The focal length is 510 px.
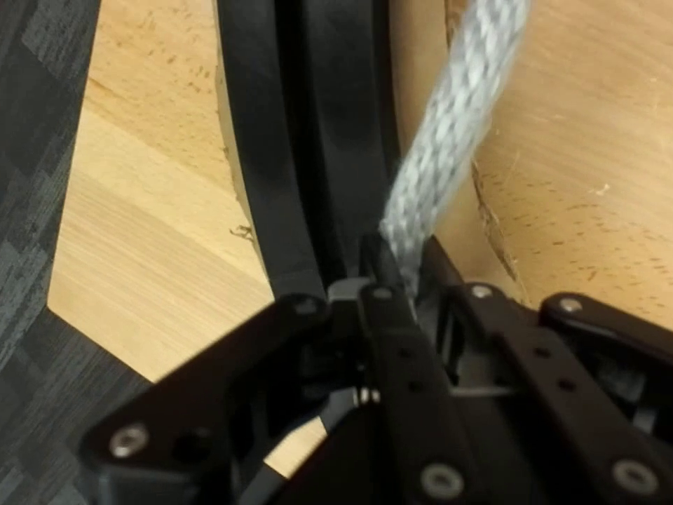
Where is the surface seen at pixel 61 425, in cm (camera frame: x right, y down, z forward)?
(-112.0, 70.4, 204.8)

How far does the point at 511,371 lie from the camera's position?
0.312 ft

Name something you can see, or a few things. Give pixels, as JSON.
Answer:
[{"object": "rope", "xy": [453, 118]}]

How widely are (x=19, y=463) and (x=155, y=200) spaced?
2515mm

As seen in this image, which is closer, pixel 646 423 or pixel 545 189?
pixel 646 423

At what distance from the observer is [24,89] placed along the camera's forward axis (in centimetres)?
161.6

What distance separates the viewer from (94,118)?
13.27 inches

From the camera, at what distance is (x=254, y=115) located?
0.640ft

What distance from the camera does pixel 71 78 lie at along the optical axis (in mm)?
1525

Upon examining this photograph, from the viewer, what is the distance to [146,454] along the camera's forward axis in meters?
0.078

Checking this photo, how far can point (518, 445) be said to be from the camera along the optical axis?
0.085m

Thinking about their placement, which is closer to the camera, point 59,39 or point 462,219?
point 462,219

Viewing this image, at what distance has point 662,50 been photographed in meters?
0.219

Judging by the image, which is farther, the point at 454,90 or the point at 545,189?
the point at 545,189

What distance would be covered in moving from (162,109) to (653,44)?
25.8 centimetres

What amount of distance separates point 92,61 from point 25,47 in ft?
5.155

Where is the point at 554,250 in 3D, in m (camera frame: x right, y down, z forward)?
(0.106, -0.001, 0.254)

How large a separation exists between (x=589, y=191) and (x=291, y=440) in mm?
192
